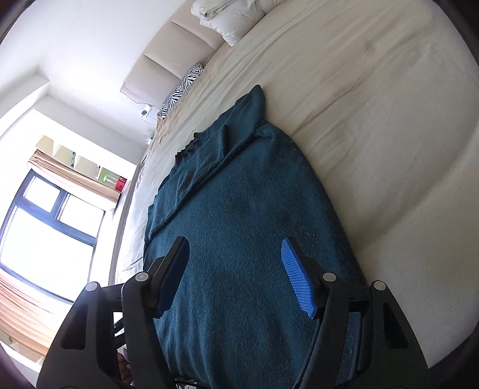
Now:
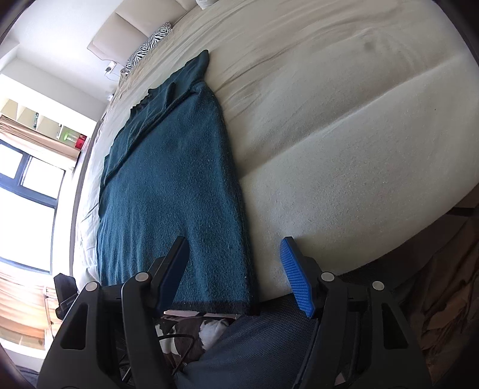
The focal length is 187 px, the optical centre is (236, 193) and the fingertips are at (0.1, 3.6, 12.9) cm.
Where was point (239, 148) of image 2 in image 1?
[348, 217]
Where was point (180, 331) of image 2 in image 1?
out of view
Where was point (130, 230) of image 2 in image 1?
[189, 304]
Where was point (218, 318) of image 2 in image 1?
out of view
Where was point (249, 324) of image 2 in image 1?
out of view
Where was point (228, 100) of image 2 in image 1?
[313, 148]
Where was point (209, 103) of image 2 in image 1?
[289, 151]
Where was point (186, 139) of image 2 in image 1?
[263, 201]
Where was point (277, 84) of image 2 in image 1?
[374, 126]
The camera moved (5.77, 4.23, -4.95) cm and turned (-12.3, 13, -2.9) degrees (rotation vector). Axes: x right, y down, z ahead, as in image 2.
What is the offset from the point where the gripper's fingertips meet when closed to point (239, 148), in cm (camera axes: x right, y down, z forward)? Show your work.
Match in image 1: (348, 217)
Lens distortion: too large to triangulate
Depth ≈ 20.4 cm
Right of the camera = (x - centre x) * depth / focal length = (239 - 236) * 20.4 / 187 = 0.3 cm
Down from the camera = (y - centre y) * depth / focal length = (148 - 193) * 20.4 / 187 = -4.9 cm
Offset = (right, down, depth) - fingertips = (0.3, -4.9, 20.4) - (0.1, 3.6, 12.9) = (0.2, -8.5, 7.5) cm
If I closed now, would that point be between the fingertips? no
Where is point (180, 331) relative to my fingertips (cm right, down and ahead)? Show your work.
Match in image 1: out of view, so can't triangulate
Depth ≈ 25.3 cm
Right of the camera ≈ -10.0 cm
Down from the camera ≈ 24.6 cm
Offset = (right, down, depth) - fingertips = (-10.0, 24.6, 25.3) - (0.1, 3.6, 12.9) = (-10.1, 21.0, 12.4) cm
If I closed now, would that point be between the fingertips? no
